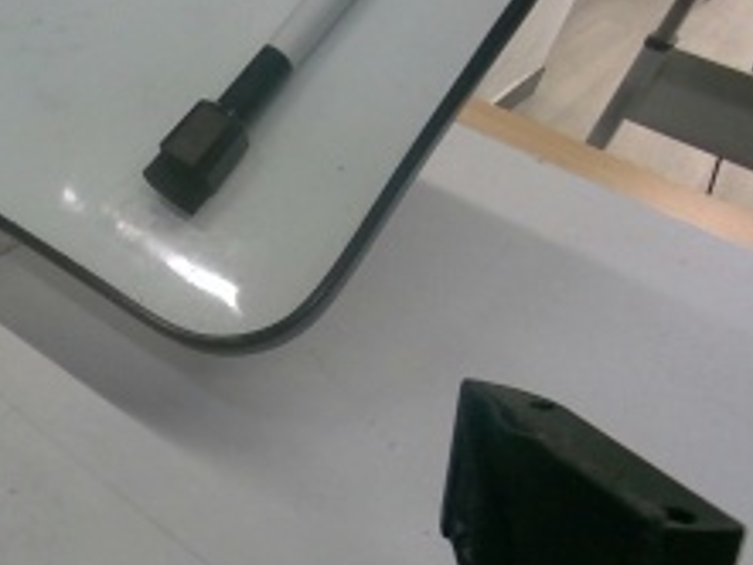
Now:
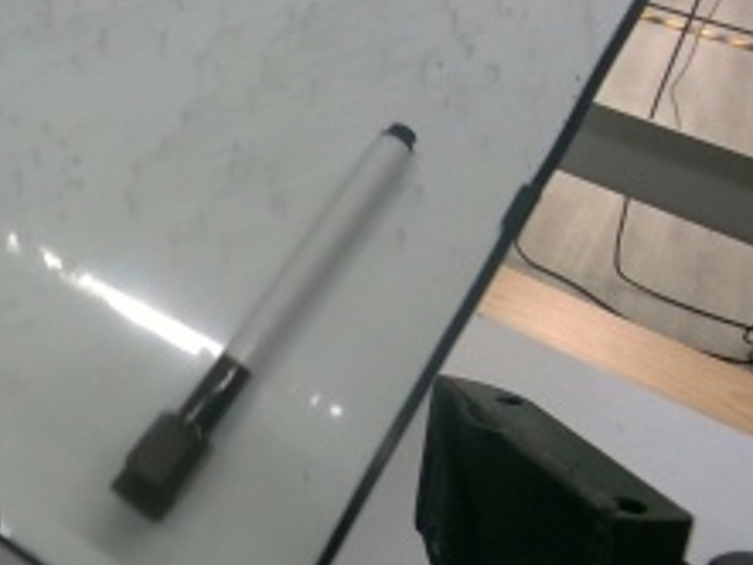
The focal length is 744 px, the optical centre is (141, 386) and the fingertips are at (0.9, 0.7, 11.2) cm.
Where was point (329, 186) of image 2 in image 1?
out of view
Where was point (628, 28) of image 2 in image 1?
out of view
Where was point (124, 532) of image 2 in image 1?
[154, 227]
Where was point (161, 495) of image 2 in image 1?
[194, 179]
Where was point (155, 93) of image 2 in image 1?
out of view
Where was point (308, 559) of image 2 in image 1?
[338, 246]
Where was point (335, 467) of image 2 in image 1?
[371, 160]
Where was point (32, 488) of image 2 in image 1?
[65, 191]
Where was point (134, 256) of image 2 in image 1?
out of view
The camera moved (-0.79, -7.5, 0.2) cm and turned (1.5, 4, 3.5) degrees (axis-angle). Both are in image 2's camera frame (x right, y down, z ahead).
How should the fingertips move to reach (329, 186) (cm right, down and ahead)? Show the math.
Same point in image 1: out of view, so can't triangulate
Estimated depth ~ 20.1 cm
Right of the camera = (x - centre x) * depth / focal length = (329 - 141) * 20.1 / 744 = 5.1 cm
Down from the camera = (y - centre y) * depth / focal length = (186 - 386) * 20.1 / 744 = -5.4 cm
Offset = (right, down, depth) - fingertips = (5.1, -5.4, 20.1) - (0.9, 0.7, 11.2) = (4.2, -6.1, 8.9) cm
Would the fingertips close on that exact spot? no
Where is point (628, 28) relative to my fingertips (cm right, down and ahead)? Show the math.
Same point in image 1: out of view, so can't triangulate
Estimated depth ~ 18.9 cm
Right of the camera ~ 12.5 cm
Down from the camera ~ -9.2 cm
Offset = (right, down, depth) - fingertips = (12.5, -9.2, 18.9) - (0.9, 0.7, 11.2) = (11.6, -9.9, 7.7) cm
Would the fingertips close on that exact spot? no
